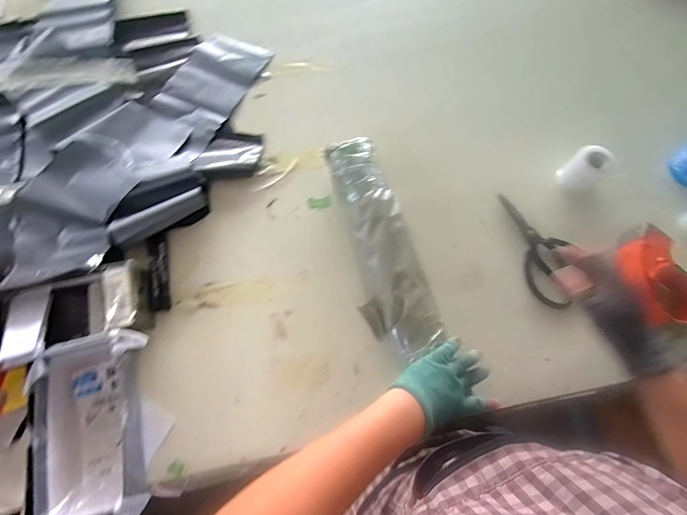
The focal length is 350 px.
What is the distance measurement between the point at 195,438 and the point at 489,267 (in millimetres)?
542

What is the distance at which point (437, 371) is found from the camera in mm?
417

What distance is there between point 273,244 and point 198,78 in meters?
0.424

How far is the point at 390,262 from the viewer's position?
0.525m

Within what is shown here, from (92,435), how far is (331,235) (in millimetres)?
472

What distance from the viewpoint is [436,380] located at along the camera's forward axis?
0.407 m

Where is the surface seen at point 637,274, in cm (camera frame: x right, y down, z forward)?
(42.4, 2.4, 50.4)

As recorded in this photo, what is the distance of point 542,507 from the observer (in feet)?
0.801

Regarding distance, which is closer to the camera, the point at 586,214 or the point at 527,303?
the point at 527,303

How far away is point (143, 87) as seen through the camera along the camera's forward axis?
28.52 inches

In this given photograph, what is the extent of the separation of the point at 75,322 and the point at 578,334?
32.35 inches

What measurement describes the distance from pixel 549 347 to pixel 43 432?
74.5cm

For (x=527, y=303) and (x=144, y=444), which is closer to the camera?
(x=144, y=444)

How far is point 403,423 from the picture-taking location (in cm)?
36.2

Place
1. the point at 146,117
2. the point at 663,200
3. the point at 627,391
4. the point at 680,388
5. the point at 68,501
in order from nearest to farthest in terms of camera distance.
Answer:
the point at 680,388 < the point at 627,391 < the point at 68,501 < the point at 663,200 < the point at 146,117

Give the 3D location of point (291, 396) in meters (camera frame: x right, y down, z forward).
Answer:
(-0.081, 0.216, 0.542)

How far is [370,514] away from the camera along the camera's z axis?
0.396 metres

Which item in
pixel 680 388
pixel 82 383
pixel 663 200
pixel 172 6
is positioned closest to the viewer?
pixel 680 388

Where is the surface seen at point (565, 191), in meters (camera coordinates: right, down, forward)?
(0.411, -0.122, 0.646)

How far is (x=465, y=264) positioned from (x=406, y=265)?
14.0 centimetres

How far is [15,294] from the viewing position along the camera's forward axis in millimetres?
550

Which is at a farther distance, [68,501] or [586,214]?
[586,214]

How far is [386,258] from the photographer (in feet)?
1.729
